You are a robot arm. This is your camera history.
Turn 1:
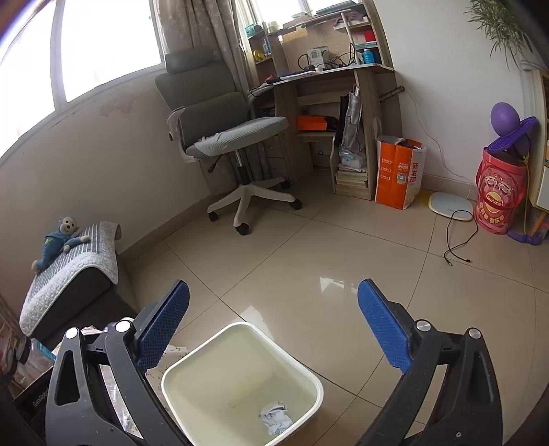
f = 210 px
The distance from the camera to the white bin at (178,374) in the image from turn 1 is twenty-eight centimetres.
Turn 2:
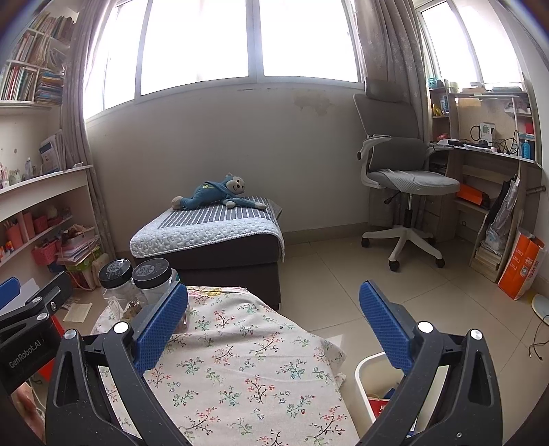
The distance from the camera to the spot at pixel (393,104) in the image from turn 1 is ninety centimetres.
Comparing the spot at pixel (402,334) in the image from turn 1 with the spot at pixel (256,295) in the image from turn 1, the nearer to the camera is the spot at pixel (402,334) in the image from turn 1.
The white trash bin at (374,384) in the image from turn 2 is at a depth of thirty-four centimetres.
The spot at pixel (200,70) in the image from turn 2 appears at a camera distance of one hundred centimetres.
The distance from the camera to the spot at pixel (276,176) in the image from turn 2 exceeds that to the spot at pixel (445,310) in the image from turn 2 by sixty-two centimetres.
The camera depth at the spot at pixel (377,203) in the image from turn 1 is one hundred two centimetres.
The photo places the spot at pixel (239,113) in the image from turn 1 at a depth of one hundred sixteen centimetres.
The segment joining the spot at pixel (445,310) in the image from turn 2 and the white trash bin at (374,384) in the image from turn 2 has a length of sixty centimetres.
